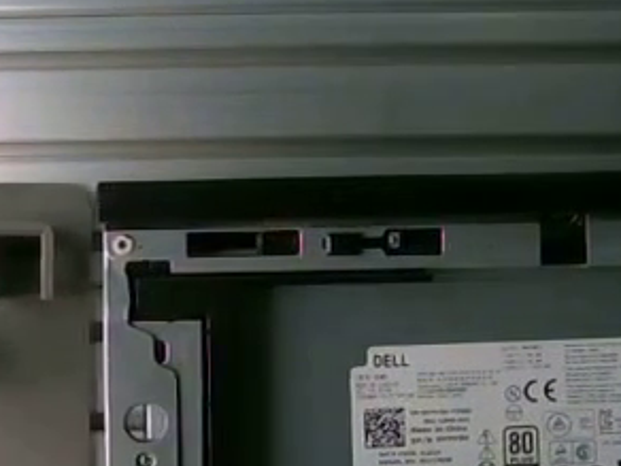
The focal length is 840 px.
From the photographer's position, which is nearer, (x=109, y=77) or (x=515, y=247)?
(x=515, y=247)

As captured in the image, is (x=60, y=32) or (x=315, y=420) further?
(x=60, y=32)

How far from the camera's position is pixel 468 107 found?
0.384 metres

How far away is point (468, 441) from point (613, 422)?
3.6cm

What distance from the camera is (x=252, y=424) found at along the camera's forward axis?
0.686 ft

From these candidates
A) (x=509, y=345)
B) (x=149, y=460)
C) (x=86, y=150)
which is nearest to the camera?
(x=149, y=460)

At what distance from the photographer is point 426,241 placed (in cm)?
20.7

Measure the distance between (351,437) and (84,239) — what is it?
0.608 feet

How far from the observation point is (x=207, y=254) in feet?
0.657

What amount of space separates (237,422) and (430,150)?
208mm

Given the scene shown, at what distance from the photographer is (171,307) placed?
0.196 metres

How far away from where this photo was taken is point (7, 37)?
359 mm

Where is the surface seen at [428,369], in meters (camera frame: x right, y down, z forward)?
(0.029, 0.034, 0.216)

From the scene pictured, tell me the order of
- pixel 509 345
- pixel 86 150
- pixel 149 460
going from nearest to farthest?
pixel 149 460 < pixel 509 345 < pixel 86 150

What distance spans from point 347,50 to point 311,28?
1.8cm

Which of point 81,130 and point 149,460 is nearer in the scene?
point 149,460

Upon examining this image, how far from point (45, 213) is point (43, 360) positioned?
6.4cm

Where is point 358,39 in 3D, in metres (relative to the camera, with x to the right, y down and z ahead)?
(0.019, -0.084, 0.379)

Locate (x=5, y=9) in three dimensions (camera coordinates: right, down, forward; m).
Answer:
(-0.134, -0.099, 0.360)

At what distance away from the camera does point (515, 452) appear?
218mm

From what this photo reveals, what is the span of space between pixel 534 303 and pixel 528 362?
15 mm

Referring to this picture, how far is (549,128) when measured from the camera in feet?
1.272

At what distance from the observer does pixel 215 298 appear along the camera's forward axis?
7.87 inches
